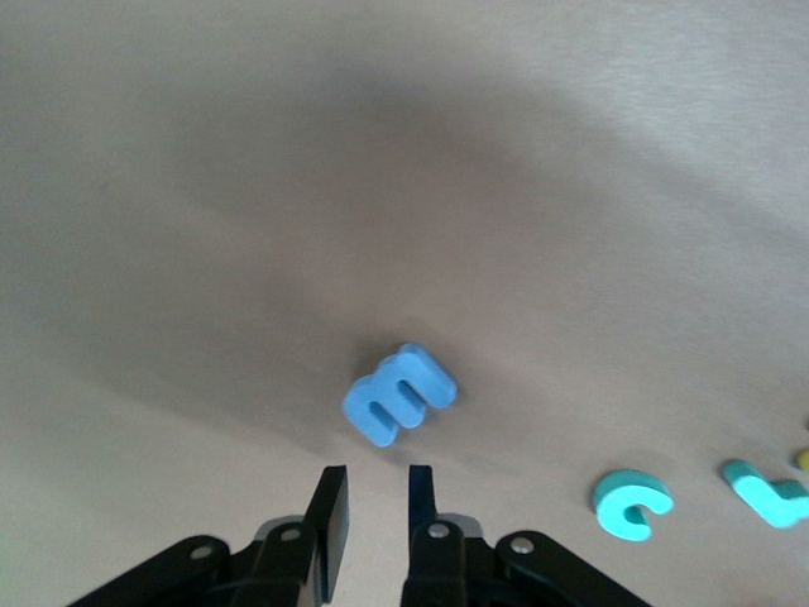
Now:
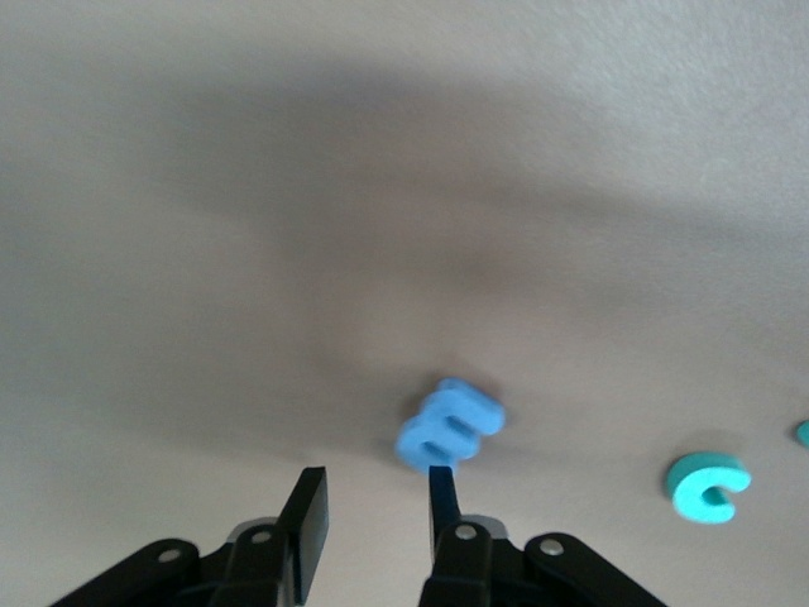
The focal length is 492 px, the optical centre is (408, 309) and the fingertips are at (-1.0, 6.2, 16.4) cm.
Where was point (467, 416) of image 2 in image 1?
[420, 384]
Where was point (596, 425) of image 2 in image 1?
[541, 421]
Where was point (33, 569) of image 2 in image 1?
out of view
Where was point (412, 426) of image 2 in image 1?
[365, 384]
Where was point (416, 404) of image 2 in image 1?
[373, 363]
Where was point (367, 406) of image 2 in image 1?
[323, 355]
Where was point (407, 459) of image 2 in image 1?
[354, 417]
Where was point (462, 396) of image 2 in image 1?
[420, 362]
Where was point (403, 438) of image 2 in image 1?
[354, 394]
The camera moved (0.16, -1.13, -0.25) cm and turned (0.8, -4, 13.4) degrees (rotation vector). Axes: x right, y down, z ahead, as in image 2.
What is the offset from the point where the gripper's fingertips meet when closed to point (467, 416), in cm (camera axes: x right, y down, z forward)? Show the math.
Match in image 1: (420, 384)
Lens distortion: small
Without the rotation = (420, 384) rotated by (-0.8, 4, -13.4) degrees = (472, 383)
Parallax in y = 383 - 416 = -33 px
Pixels from centre = 383 - 309 = 74 px
Depth = (focal length × move down - pixels from centre × move ahead) / parallax = (492 × (-1.13) - 74 × (-0.25)) / (-33) = (-555.96 - (-18.5)) / (-33) = -537.46 / (-33) = 16.3 cm
Right of the camera = (x - centre x) × depth / focal length = (467 - 408) × 16.3 / 492 = 2.0 cm
Down from the camera = (y - centre y) × depth / focal length = (416 - 309) × 16.3 / 492 = 3.5 cm
From the fingertips = (right, down, depth) - fingertips = (2.0, 3.5, 16.3) - (-1.0, 6.2, 16.4) = (3.0, -2.7, -0.1) cm
Would closing now pinch that exact spot? no
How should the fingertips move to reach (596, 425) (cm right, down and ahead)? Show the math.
Match in image 1: (541, 421)
Lens distortion: small
Without the rotation = (541, 421) rotated by (-0.8, 4, -13.4) degrees = (603, 392)
Parallax in y = 392 - 425 = -33 px
Pixels from centre = 392 - 309 = 83 px
Depth = (focal length × move down - pixels from centre × move ahead) / parallax = (492 × (-1.13) - 83 × (-0.25)) / (-33) = (-555.96 - (-20.75)) / (-33) = -535.21 / (-33) = 16.2 cm
Right of the camera = (x - centre x) × depth / focal length = (596 - 408) × 16.2 / 492 = 6.2 cm
Down from the camera = (y - centre y) × depth / focal length = (425 - 309) × 16.2 / 492 = 3.8 cm
From the fingertips = (right, down, depth) - fingertips = (6.2, 3.8, 16.2) - (-1.0, 6.2, 16.4) = (7.2, -2.4, -0.2) cm
Would closing now pinch that exact spot? no
